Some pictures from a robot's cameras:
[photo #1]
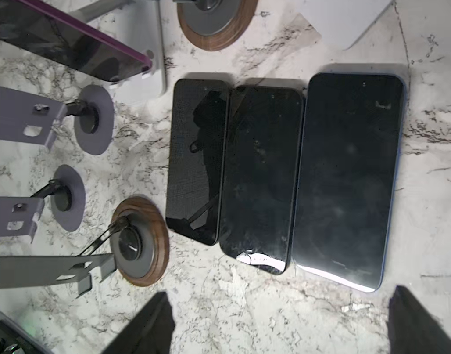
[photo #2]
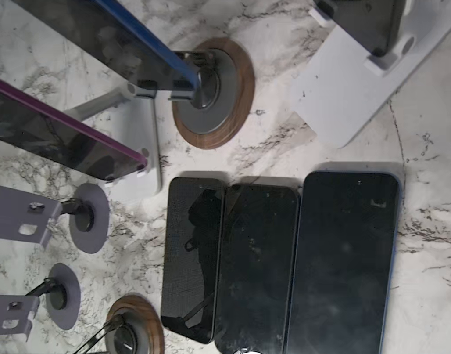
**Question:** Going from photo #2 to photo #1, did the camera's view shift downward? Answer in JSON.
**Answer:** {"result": "yes"}

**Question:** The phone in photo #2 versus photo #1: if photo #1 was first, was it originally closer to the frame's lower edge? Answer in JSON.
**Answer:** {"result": "no"}

